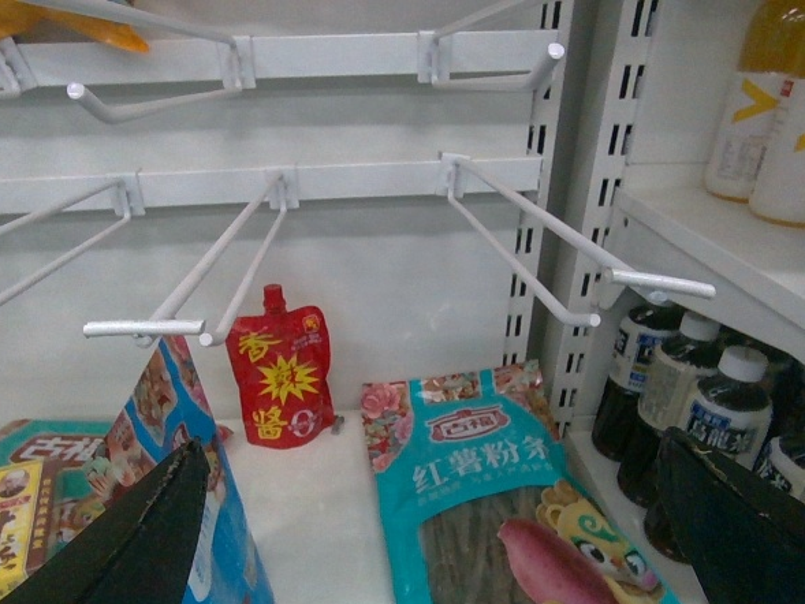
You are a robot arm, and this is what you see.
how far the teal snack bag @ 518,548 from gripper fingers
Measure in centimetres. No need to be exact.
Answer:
34
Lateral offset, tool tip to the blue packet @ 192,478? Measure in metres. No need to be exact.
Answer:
0.04 left
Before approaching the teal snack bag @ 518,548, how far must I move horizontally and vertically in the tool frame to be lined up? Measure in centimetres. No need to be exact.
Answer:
9 right, 26 down
